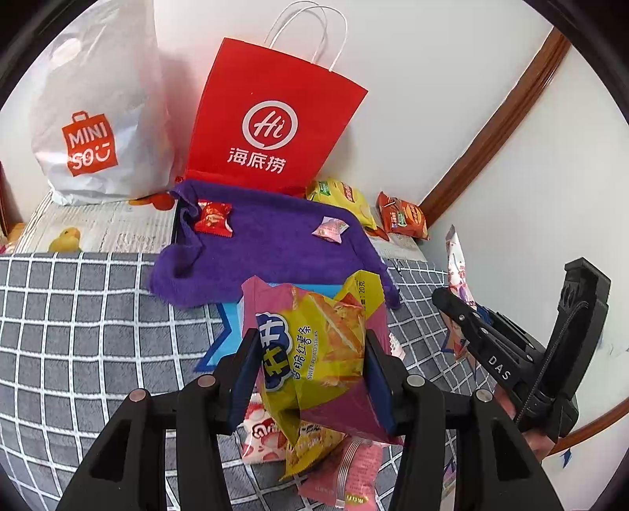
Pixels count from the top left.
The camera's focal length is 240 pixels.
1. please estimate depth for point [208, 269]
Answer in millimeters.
Roughly 290 millimeters.
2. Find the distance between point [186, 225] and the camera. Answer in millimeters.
The depth is 289 millimeters.
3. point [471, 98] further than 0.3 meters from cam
yes
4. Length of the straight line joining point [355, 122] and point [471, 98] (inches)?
Straight line: 13.7 inches.
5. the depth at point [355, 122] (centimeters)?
Roughly 44.0 centimeters from the viewpoint.
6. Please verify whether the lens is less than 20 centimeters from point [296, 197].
no
